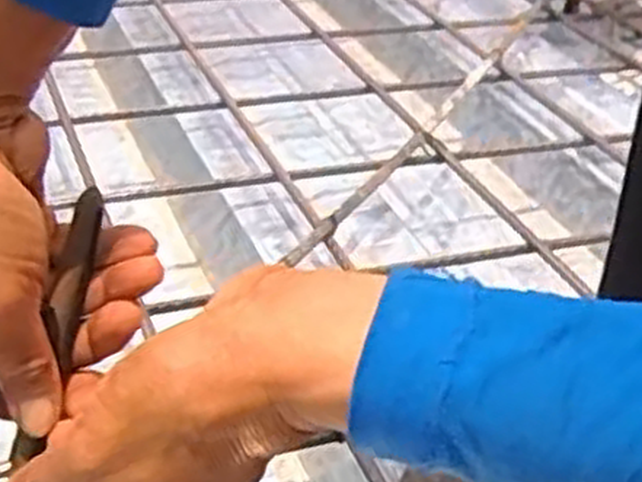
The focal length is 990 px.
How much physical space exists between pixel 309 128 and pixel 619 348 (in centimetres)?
70.3

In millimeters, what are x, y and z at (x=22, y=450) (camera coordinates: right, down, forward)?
(-121, 85, 387)

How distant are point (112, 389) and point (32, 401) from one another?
0.10m

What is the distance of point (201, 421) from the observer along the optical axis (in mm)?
281

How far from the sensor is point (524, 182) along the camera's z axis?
3.051 ft

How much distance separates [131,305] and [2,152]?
0.08m

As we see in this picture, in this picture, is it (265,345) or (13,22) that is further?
(13,22)

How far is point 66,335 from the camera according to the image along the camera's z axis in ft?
1.28

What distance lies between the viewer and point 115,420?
286 millimetres

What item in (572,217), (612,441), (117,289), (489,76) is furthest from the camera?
(489,76)

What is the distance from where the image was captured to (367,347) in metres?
0.27

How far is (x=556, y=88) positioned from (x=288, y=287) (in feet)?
2.56

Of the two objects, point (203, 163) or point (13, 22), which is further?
point (203, 163)

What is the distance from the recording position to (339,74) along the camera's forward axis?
116.0 cm

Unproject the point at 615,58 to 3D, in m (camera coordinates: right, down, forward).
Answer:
(0.323, -0.198, 1.132)

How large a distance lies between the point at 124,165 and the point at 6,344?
2.150 feet

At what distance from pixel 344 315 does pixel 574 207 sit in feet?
2.07

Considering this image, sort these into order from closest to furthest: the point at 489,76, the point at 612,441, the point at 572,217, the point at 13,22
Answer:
the point at 612,441
the point at 13,22
the point at 572,217
the point at 489,76

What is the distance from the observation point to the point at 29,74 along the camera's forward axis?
35.3 centimetres

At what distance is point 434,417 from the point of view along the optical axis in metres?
0.27

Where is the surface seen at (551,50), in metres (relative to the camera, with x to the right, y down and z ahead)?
(0.262, -0.216, 1.171)

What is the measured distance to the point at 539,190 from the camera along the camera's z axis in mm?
915

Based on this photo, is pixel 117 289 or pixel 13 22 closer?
pixel 13 22
